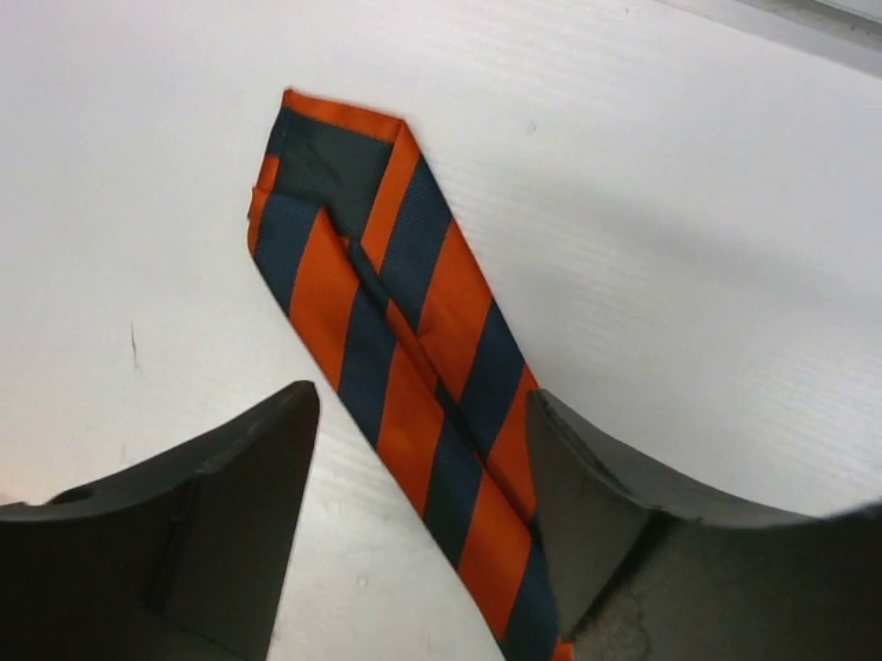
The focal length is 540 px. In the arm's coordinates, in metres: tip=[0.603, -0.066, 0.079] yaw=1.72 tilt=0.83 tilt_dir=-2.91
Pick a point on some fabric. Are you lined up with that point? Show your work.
Fabric: at (356, 244)
Going straight down, the gripper lands at: (439, 373)
Offset right in the picture ≈ -0.032 m
Offset up in the picture ≈ 0.048 m
Picture right, in the arm's axes = (cos(yaw), sin(yaw)) = (cos(1.72), sin(1.72)) = (-0.149, 0.989)
Picture up, in the arm's axes = (-sin(yaw), cos(yaw)) = (-0.989, -0.149)
Move = offset right × picture right + offset up × picture up = -0.032 × (-0.149, 0.989) + 0.048 × (-0.989, -0.149) = (-0.043, -0.039) m
New position = tip + move = (0.603, -0.066) + (-0.043, -0.039) = (0.560, -0.105) m
Distance to move = √((-0.043)² + (-0.039)²) = 0.058 m
Lined up (within 0.02 m)? 0.058 ≥ 0.02, so no
